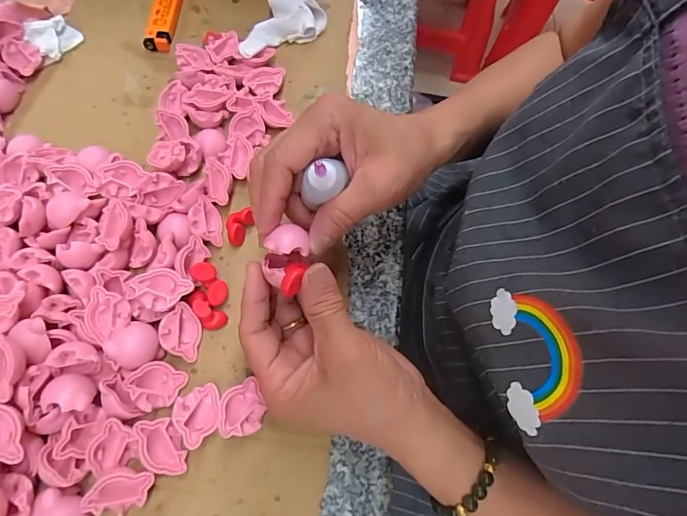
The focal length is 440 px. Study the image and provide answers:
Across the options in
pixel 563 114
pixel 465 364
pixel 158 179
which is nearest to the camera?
pixel 563 114

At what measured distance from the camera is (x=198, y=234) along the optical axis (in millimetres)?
306

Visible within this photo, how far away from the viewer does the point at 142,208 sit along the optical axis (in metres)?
0.305

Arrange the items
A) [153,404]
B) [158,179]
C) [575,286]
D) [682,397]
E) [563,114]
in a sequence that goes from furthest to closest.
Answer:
[158,179], [153,404], [563,114], [575,286], [682,397]

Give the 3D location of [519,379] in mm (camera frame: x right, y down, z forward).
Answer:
(84, 57, 216)

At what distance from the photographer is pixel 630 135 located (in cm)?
19.6

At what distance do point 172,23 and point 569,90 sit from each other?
1.129ft

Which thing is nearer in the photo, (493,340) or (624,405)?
(624,405)

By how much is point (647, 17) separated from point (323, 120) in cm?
15.9

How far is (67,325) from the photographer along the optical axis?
0.272 meters

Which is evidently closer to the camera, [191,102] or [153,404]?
[153,404]

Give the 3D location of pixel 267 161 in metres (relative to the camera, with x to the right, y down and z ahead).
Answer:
(-0.042, -0.053, 0.237)

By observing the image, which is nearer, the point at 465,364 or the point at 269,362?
the point at 269,362

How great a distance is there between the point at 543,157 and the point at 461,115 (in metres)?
0.071

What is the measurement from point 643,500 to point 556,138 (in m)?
0.168

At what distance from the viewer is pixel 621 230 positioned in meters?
0.194

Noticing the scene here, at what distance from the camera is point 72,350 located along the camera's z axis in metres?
0.250

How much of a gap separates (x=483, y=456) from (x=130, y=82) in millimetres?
394

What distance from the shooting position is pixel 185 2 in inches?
16.37

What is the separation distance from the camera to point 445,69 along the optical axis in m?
1.424

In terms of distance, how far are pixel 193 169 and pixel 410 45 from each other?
24.9 cm

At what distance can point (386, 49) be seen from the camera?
421 mm

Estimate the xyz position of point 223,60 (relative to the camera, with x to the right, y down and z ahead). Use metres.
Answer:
(-0.108, -0.178, 0.379)
